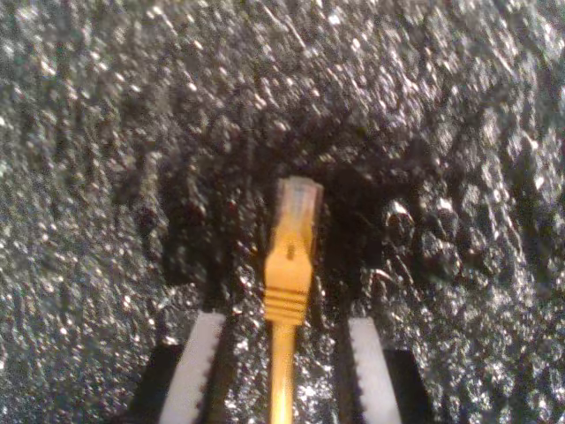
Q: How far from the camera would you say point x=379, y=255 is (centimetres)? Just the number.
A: 15.4
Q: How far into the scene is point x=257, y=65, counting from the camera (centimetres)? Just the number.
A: 13.7
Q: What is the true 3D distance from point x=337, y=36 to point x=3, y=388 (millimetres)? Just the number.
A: 138
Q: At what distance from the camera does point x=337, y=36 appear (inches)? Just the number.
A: 5.3
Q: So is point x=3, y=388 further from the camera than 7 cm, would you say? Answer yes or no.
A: Yes
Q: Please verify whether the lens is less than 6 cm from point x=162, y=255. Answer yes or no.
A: No
